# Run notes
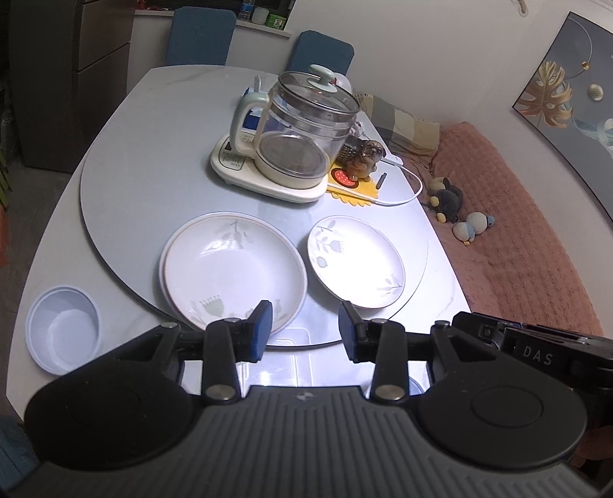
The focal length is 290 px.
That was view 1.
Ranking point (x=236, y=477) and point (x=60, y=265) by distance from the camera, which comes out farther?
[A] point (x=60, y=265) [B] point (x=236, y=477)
[A] point (x=60, y=265)
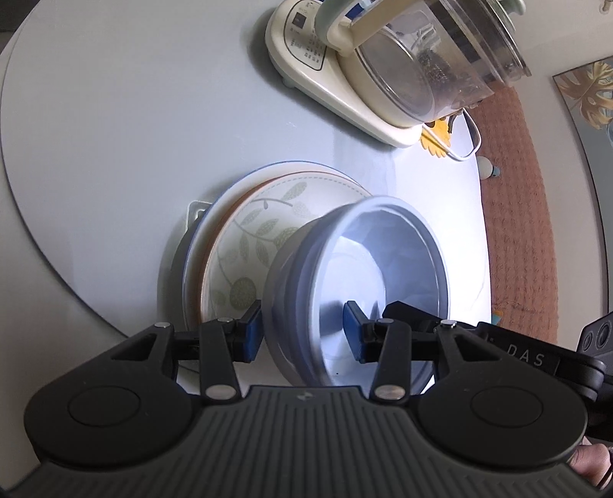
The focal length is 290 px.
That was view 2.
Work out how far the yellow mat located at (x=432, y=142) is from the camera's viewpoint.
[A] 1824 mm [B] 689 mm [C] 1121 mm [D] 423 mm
[D] 423 mm
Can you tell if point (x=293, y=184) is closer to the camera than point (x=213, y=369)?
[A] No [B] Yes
[A] No
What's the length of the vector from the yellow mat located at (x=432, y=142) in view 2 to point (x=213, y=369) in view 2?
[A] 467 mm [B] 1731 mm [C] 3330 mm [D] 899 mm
[A] 467 mm
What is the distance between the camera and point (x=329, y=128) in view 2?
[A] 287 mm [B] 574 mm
[A] 287 mm
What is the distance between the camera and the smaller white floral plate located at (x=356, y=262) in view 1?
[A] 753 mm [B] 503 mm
[B] 503 mm
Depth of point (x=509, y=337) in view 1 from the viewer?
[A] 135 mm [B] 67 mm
[A] 135 mm
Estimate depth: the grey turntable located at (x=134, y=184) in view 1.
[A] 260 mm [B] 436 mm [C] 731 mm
[B] 436 mm
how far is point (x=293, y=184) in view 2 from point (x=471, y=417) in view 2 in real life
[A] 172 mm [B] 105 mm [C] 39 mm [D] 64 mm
[A] 172 mm
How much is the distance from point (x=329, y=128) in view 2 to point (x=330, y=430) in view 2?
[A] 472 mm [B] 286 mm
[B] 286 mm
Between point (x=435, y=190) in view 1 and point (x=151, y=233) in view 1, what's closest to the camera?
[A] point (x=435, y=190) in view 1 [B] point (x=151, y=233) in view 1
[B] point (x=151, y=233) in view 1
